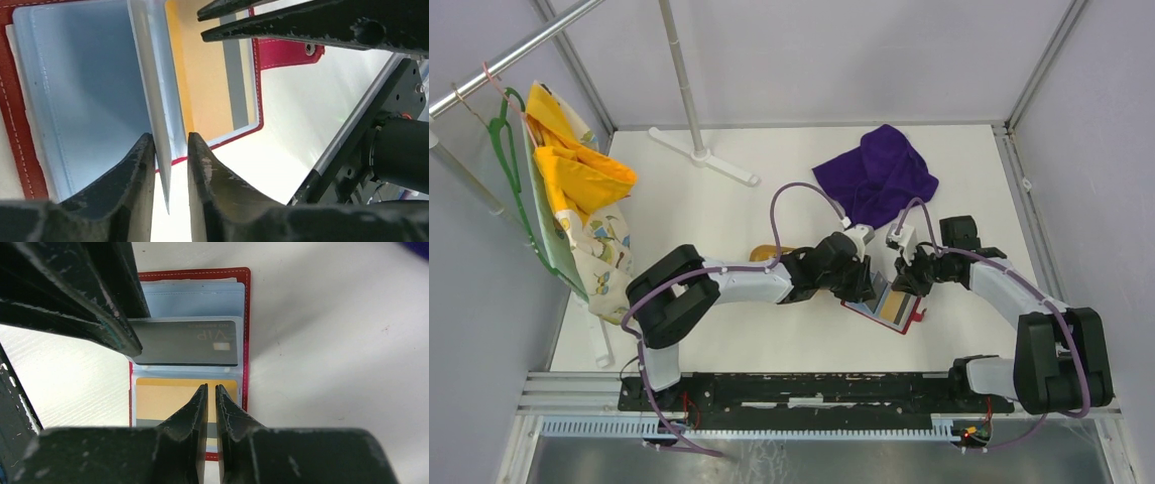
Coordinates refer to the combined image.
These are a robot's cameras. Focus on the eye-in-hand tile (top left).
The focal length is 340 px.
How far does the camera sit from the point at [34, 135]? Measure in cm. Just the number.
14.4
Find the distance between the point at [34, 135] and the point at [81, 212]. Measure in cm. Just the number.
9.6
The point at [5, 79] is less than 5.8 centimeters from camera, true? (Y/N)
N.
